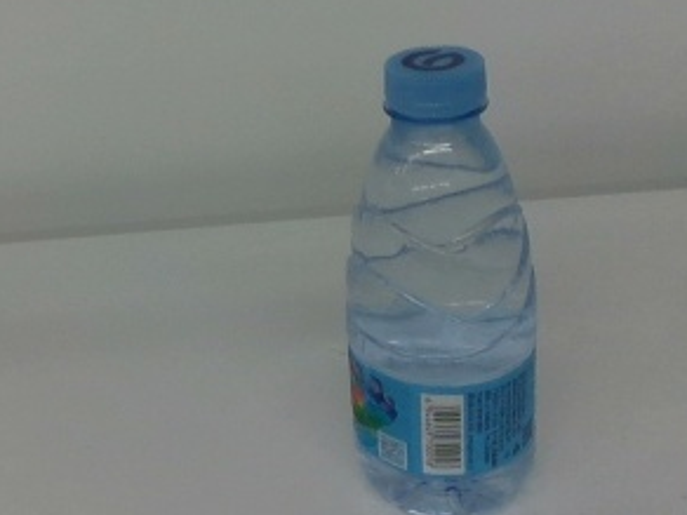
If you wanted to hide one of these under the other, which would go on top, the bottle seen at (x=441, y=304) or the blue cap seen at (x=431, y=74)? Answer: The bottle
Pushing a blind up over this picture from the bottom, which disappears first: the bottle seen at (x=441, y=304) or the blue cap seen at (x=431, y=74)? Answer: The bottle
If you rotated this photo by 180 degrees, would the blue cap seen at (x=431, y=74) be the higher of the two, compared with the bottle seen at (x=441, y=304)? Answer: No
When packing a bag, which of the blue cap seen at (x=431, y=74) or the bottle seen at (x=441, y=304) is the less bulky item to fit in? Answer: The blue cap
